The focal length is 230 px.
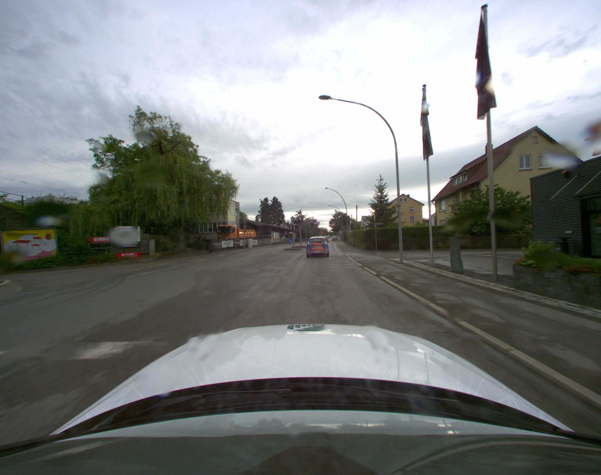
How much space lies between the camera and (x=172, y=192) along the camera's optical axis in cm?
2175

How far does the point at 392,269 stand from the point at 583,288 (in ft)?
17.5

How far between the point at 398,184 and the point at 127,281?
1243cm

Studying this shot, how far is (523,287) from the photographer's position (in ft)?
18.5

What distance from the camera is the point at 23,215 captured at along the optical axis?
20.7 metres

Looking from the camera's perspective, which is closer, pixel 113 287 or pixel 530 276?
pixel 530 276

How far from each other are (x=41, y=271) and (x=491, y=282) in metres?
26.7

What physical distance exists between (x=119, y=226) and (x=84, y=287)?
1742 cm

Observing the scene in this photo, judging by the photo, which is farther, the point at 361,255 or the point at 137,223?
the point at 137,223

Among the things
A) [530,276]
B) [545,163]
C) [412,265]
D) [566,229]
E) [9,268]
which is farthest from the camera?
[545,163]

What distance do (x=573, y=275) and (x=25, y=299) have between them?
506 inches

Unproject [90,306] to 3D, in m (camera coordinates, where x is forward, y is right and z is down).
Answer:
(5.45, -4.87, 1.58)

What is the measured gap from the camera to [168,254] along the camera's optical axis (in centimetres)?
2506

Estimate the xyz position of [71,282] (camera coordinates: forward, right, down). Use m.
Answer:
(9.07, -8.83, 1.72)

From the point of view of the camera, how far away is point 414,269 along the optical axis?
9297 millimetres

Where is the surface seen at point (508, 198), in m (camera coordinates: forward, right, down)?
(20.56, 18.68, -3.48)

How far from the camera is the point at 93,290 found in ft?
23.0

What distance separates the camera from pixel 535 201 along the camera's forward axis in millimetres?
12898

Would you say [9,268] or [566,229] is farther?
[9,268]

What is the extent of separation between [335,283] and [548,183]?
531 inches

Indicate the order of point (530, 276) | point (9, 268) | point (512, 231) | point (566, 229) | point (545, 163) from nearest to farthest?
1. point (530, 276)
2. point (566, 229)
3. point (9, 268)
4. point (512, 231)
5. point (545, 163)

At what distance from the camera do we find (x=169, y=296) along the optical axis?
6090 mm

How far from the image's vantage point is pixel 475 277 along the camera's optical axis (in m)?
7.21
